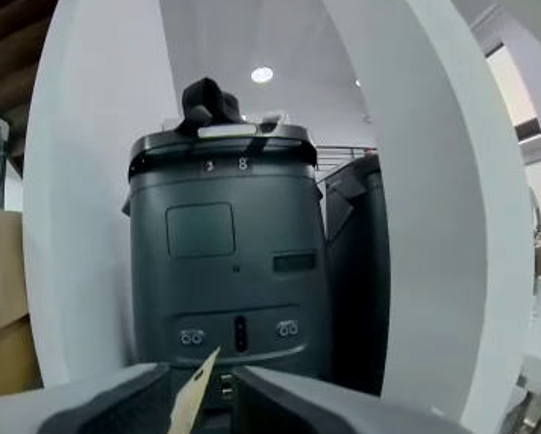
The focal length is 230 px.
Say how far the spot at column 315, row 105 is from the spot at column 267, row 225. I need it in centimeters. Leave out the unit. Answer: 685
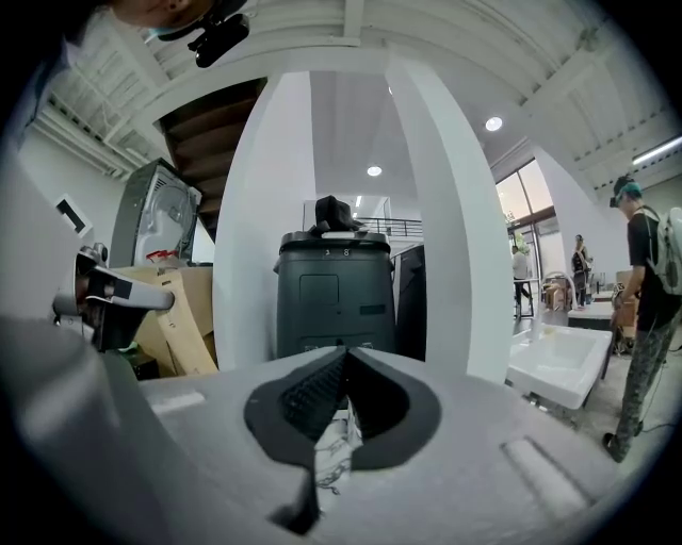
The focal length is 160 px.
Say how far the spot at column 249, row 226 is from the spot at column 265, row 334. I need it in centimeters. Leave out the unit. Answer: 60
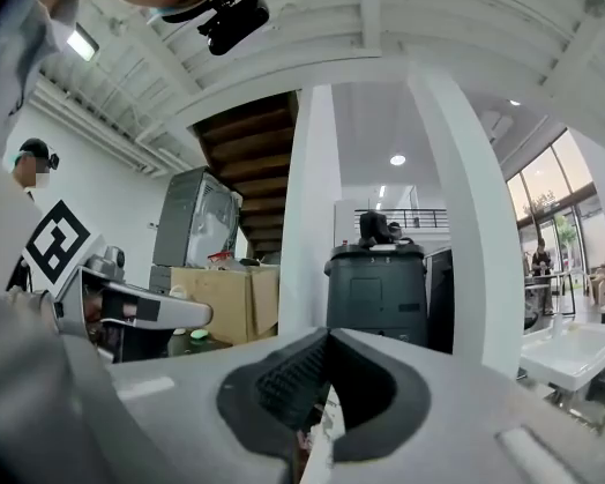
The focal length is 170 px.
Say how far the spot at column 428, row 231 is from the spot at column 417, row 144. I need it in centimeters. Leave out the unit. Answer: 302
